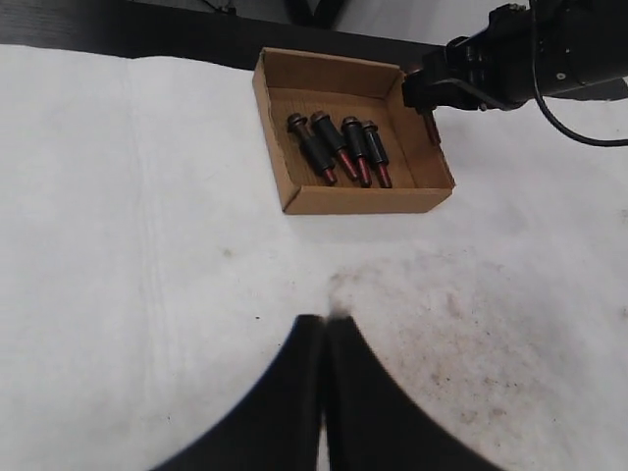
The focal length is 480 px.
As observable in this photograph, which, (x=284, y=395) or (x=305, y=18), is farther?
(x=305, y=18)

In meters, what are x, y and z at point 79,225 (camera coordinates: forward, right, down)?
(0.330, -0.159, 0.007)

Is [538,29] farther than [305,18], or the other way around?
[305,18]

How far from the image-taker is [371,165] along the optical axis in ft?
1.50

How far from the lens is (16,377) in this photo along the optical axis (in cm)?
27.3

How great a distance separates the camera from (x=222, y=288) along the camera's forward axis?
13.56 inches

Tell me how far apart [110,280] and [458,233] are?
310mm

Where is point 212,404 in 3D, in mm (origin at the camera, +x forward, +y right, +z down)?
(303, -63, 119)

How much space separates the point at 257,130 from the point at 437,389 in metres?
0.26

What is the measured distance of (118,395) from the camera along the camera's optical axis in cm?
28.6

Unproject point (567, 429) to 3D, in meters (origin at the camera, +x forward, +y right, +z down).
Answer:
(0.395, 0.204, 0.174)

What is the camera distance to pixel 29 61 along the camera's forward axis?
383 mm

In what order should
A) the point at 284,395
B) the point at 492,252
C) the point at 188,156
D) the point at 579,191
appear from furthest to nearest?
the point at 579,191
the point at 492,252
the point at 188,156
the point at 284,395

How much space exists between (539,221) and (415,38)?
2.699 feet

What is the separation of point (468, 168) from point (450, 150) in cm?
2.7

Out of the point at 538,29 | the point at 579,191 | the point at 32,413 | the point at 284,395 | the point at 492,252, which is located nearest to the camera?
the point at 284,395

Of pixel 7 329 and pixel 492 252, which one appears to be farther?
pixel 492 252

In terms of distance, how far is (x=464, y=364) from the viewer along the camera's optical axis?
390 mm

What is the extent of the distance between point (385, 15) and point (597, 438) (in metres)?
1.17

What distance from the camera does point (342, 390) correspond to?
0.08 m

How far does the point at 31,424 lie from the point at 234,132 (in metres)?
0.26

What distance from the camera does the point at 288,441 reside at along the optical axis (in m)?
0.07

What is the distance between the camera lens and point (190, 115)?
41.4 centimetres
